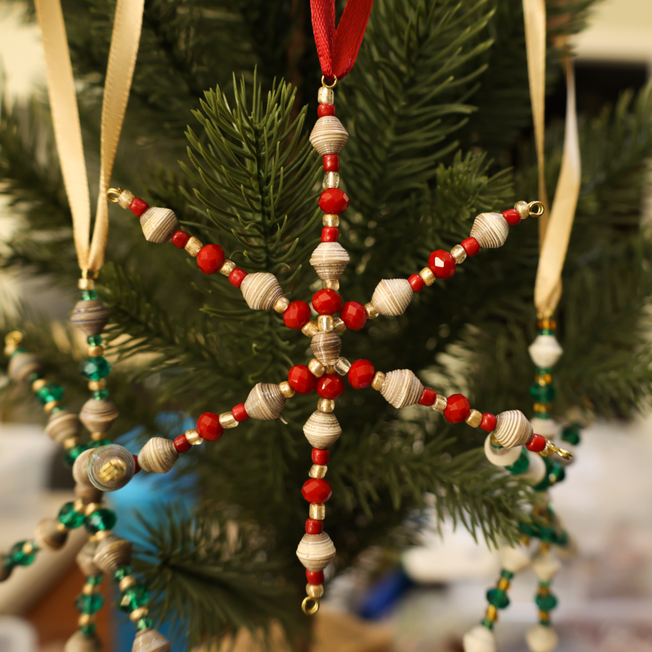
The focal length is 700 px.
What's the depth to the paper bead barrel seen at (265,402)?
I'd say 6.4 inches.
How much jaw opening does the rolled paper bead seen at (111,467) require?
I'd say 0.4 inches.
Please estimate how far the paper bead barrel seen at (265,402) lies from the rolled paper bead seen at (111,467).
Best guess: 1.5 inches.
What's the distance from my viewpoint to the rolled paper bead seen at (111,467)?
I'd estimate 6.3 inches.
